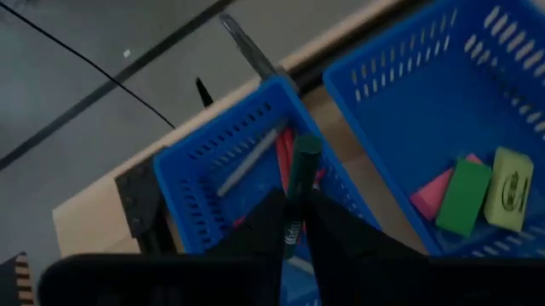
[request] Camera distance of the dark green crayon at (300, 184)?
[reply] approx. 9.0 cm
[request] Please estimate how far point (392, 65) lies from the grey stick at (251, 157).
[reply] approx. 12.4 cm
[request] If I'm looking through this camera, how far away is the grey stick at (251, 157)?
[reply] approx. 22.5 cm
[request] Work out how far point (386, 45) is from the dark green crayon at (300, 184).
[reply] approx. 12.8 cm
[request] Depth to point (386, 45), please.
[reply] approx. 17.0 cm
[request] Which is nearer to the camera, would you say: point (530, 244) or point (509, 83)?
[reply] point (530, 244)
